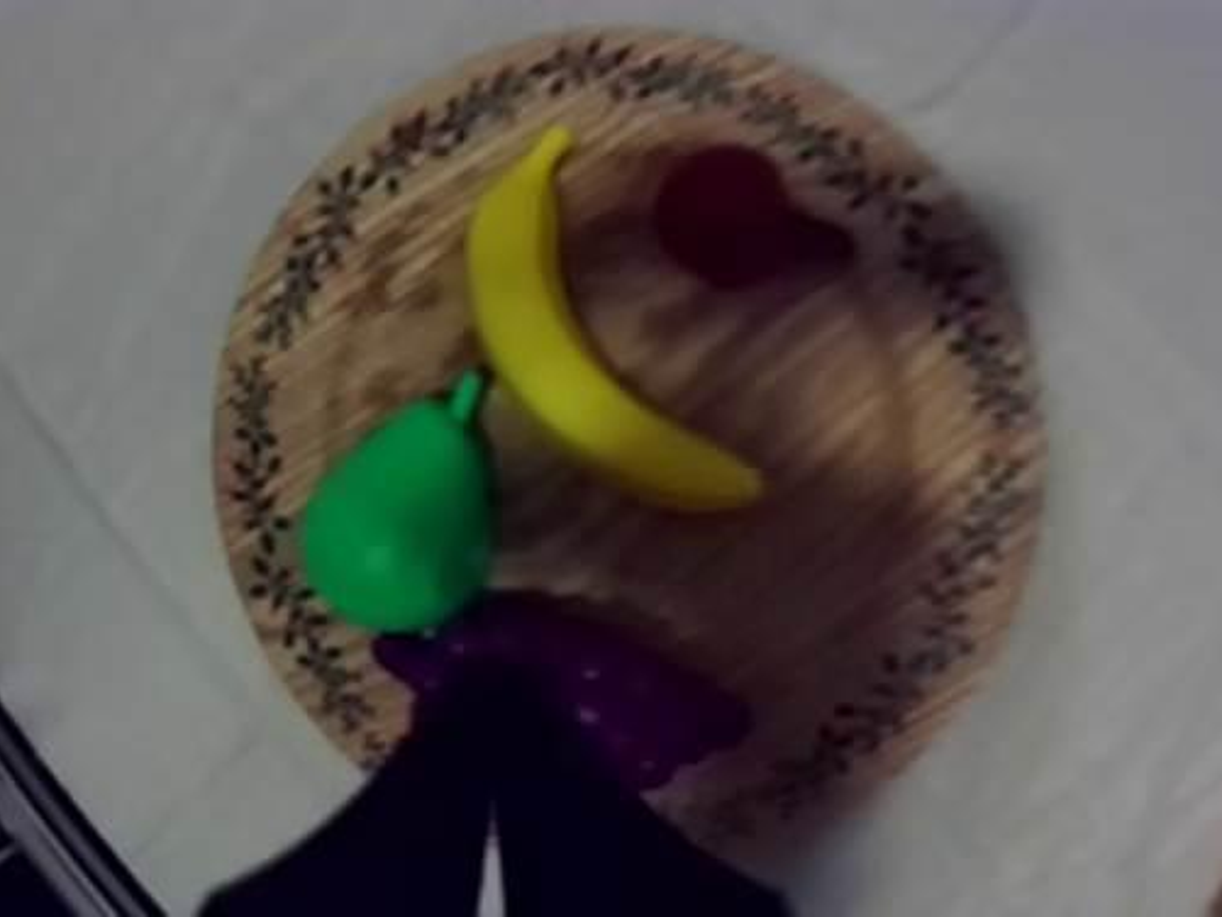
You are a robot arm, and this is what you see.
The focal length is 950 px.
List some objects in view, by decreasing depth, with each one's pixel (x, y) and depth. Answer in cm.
- yellow banana: [530, 335]; 31.1 cm
- round wooden board: [889, 408]; 30.9 cm
- purple grape bunch: [652, 718]; 28.6 cm

